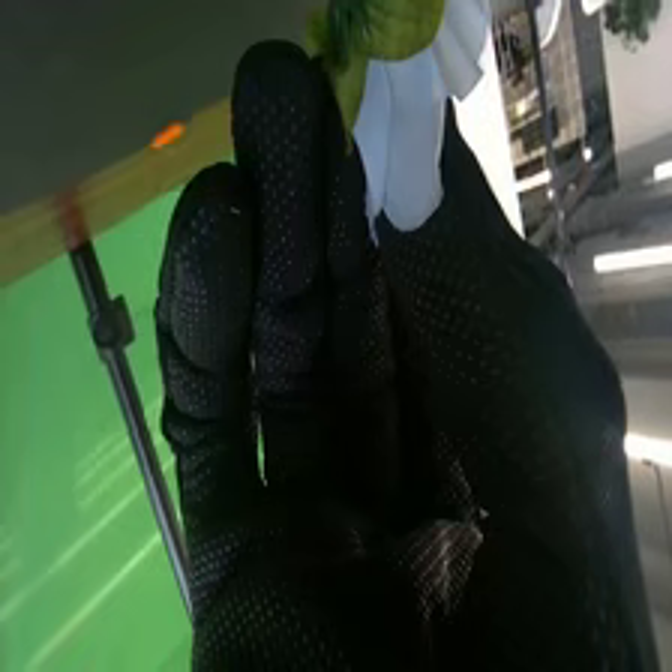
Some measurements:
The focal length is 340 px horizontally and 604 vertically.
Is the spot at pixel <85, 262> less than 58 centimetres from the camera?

yes

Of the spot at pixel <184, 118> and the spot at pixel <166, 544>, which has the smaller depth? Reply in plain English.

The spot at pixel <184, 118> is closest.

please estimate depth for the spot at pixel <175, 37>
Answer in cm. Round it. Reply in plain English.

Roughly 18 centimetres from the viewpoint.

